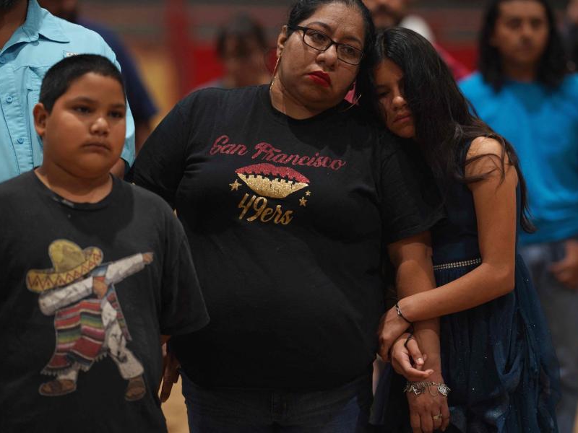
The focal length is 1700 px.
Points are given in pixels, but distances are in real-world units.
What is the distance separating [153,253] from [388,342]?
907mm

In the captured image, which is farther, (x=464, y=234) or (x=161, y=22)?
(x=161, y=22)

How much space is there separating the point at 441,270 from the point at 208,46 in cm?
1212

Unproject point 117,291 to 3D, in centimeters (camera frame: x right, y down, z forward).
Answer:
(-35, 15, 344)

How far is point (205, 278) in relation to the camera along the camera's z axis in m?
4.12

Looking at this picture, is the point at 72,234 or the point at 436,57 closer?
the point at 72,234

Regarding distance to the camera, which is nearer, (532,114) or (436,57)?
(436,57)

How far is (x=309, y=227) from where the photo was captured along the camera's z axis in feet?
13.4

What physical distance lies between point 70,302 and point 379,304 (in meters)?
1.16

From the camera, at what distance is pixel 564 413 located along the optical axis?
6.62 metres

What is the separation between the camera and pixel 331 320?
4.06 metres

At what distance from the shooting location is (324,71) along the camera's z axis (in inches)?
162

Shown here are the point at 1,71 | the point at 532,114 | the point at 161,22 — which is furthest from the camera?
the point at 161,22

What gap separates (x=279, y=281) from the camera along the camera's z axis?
13.2ft

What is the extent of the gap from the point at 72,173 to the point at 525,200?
5.29 feet

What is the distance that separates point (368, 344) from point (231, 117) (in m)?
0.66

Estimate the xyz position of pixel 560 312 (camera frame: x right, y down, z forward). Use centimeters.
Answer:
(107, 38, 673)

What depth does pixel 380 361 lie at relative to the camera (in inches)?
266

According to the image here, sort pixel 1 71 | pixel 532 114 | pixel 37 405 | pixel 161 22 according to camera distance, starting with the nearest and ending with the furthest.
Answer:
pixel 37 405 → pixel 1 71 → pixel 532 114 → pixel 161 22

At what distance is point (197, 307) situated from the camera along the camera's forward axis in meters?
3.77

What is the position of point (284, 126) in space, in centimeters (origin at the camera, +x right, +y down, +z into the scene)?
(-1, -22, 422)

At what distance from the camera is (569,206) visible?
22.0 feet

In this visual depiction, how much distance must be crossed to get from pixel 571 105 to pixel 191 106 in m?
2.80
